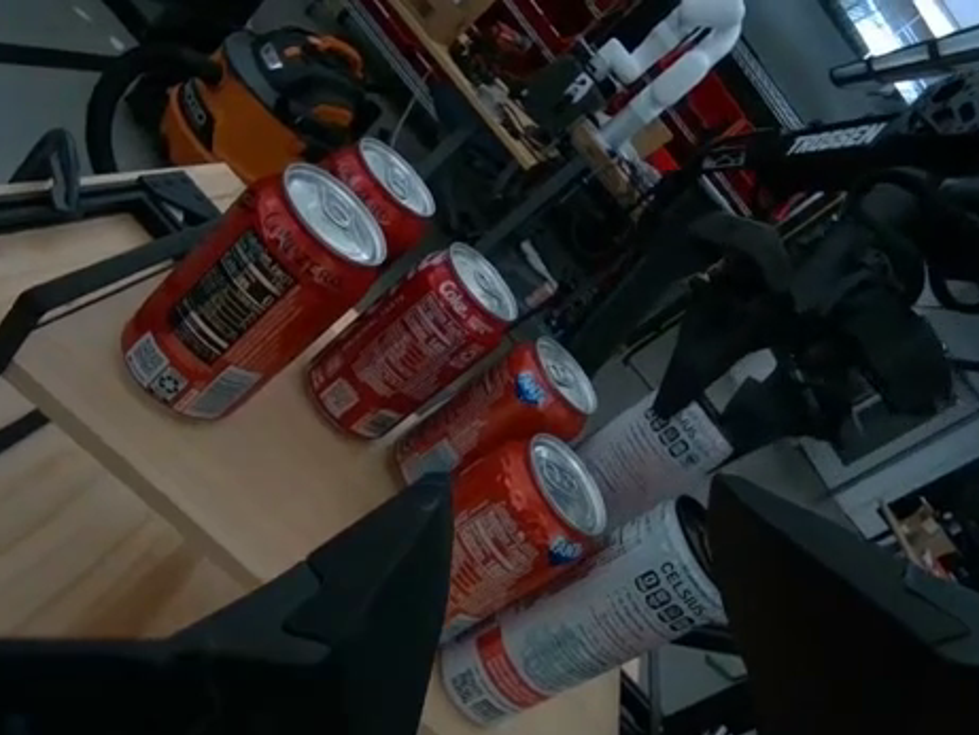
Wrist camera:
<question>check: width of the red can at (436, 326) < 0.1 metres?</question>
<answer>yes</answer>
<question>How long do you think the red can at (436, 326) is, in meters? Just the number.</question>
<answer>0.126</answer>
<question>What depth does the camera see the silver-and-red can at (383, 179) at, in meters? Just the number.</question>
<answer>0.360</answer>
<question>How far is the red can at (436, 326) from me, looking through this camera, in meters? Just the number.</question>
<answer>0.366</answer>
